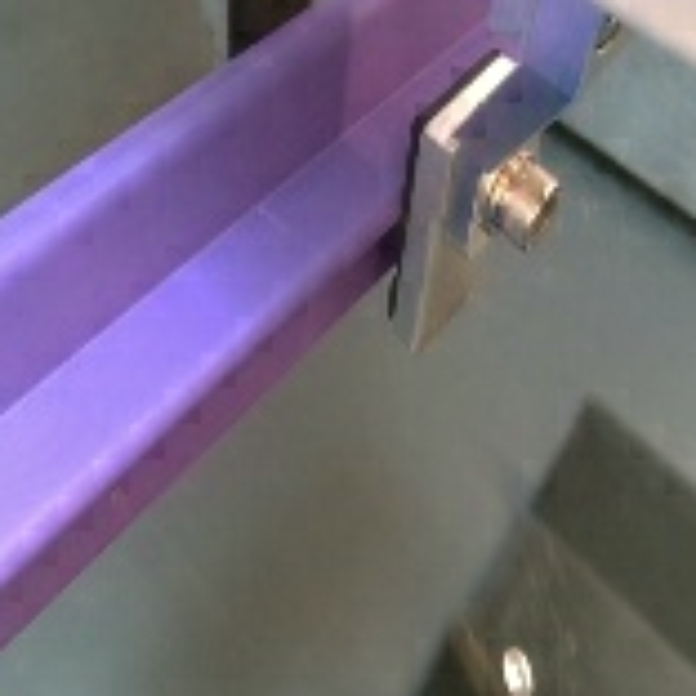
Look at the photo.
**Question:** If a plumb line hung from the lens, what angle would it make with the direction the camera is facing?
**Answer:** 36 deg.

